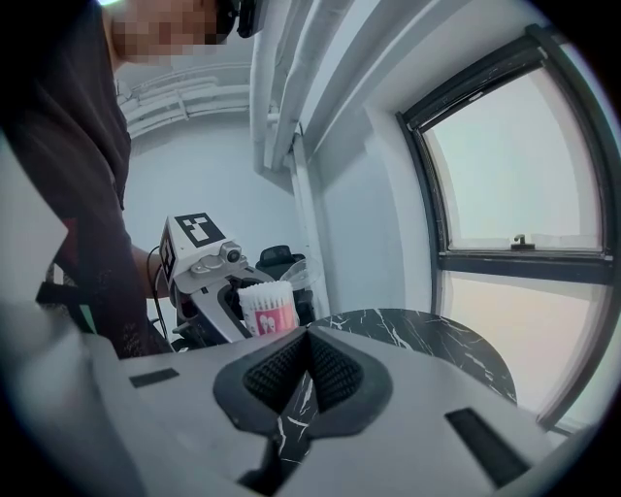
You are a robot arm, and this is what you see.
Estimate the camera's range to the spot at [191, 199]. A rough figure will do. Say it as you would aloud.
four feet

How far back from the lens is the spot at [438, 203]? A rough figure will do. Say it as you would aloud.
two feet

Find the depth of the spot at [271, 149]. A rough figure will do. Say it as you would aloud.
four feet

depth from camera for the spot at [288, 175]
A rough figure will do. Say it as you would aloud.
five feet

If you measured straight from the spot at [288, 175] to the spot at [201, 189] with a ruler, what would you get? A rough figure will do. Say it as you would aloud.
three feet

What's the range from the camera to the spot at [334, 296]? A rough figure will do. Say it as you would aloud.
five feet

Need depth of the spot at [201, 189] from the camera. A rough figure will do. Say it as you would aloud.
four feet

